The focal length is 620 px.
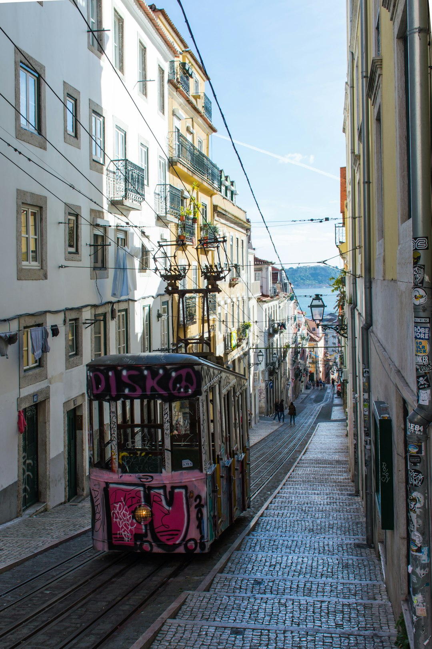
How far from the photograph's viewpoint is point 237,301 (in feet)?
126

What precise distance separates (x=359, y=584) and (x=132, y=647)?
11.0 feet

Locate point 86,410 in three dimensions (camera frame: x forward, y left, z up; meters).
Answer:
(16.73, 3.48, -2.31)

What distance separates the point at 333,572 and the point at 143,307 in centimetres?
1544

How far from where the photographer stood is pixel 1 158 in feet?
40.6

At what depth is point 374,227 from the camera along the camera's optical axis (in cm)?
912

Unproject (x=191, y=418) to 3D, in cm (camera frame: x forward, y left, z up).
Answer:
(843, 33, -127)

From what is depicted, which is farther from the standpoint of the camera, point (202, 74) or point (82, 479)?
point (202, 74)

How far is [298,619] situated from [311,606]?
0.41 m

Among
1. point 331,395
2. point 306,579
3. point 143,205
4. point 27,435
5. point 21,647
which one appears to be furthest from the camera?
point 331,395

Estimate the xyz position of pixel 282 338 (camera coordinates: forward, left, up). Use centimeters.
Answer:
(6056, -644, -134)

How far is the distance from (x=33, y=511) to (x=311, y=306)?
10.4 metres

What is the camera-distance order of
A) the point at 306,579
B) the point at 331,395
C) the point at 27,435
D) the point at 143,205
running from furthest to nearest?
the point at 331,395 → the point at 143,205 → the point at 27,435 → the point at 306,579

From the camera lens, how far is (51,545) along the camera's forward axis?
381 inches

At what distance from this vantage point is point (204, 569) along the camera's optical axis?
8.56m

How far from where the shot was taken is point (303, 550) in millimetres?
9609

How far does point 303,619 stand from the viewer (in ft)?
20.7

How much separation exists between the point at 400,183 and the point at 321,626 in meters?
4.27

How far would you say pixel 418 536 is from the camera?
3.76m

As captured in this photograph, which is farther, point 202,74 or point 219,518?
point 202,74

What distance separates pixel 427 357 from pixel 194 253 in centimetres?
2687

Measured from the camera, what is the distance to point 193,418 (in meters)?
8.44

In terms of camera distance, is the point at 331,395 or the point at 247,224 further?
the point at 331,395
